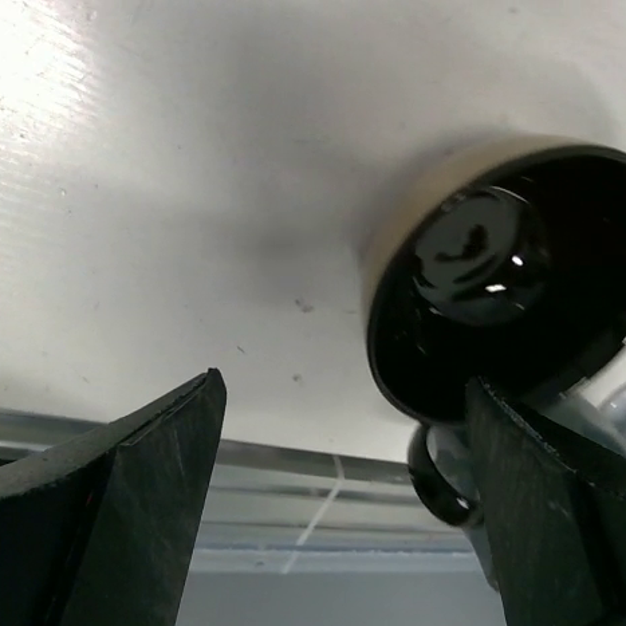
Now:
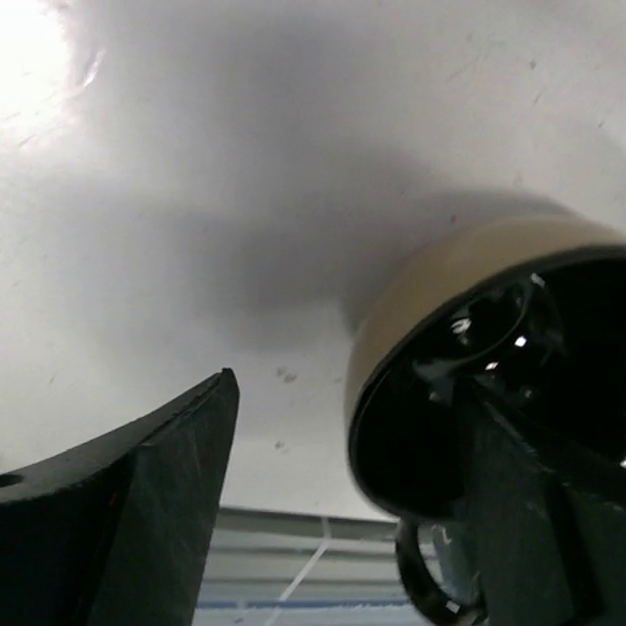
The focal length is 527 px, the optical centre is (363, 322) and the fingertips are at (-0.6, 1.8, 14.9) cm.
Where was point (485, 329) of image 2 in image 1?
[480, 250]
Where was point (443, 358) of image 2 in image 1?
[443, 283]
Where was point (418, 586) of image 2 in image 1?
[430, 493]
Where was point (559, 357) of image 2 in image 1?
[546, 271]
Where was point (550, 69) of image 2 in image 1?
[529, 14]
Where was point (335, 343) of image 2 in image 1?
[347, 270]
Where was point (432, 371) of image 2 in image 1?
[435, 295]
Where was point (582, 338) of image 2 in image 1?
[566, 251]
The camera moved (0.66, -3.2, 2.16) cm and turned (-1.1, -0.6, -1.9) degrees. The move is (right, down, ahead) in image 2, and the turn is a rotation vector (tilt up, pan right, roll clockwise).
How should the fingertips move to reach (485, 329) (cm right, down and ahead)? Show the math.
Same point in image 1: (480, 250)
Lens distortion: small
Without the rotation = (480, 250) rotated by (1.1, 0.6, 1.9) degrees = (489, 244)
Shift in y = 244 - 329 = -85 px
Pixels from centre = 244 - 322 = -78 px
Depth = (focal length · move down - pixels from centre · move ahead) / shift = (527 · (-3.2) - (-78) · 2.16) / (-85) = (-1686.4 - (-168.48)) / (-85) = -1517.92 / (-85) = 17.9 cm
Right of the camera = (x - centre x) · depth / focal length = (485 - 363) · 17.9 / 527 = 4.1 cm
Down from the camera = (y - centre y) · depth / focal length = (329 - 322) · 17.9 / 527 = 0.2 cm
Offset = (right, down, depth) - fingertips = (4.1, 0.2, 17.9) - (-0.6, 1.8, 14.9) = (4.7, -1.6, 3.0) cm
Between the fingers? no
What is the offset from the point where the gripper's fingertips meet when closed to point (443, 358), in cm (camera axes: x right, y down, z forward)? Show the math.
Same point in image 1: (443, 283)
Lens distortion: small
Without the rotation = (443, 283) rotated by (1.1, 0.6, 1.9) degrees = (450, 276)
Shift in y = 276 - 358 = -82 px
Pixels from centre = 276 - 322 = -46 px
Depth = (focal length · move down - pixels from centre · move ahead) / shift = (527 · (-3.2) - (-46) · 2.16) / (-82) = (-1686.4 - (-99.36)) / (-82) = -1587.04 / (-82) = 19.4 cm
Right of the camera = (x - centre x) · depth / focal length = (443 - 363) · 19.4 / 527 = 2.9 cm
Down from the camera = (y - centre y) · depth / focal length = (358 - 322) · 19.4 / 527 = 1.3 cm
Offset = (right, down, depth) - fingertips = (2.9, 1.3, 19.4) - (-0.6, 1.8, 14.9) = (3.5, -0.5, 4.5) cm
Between the fingers? no
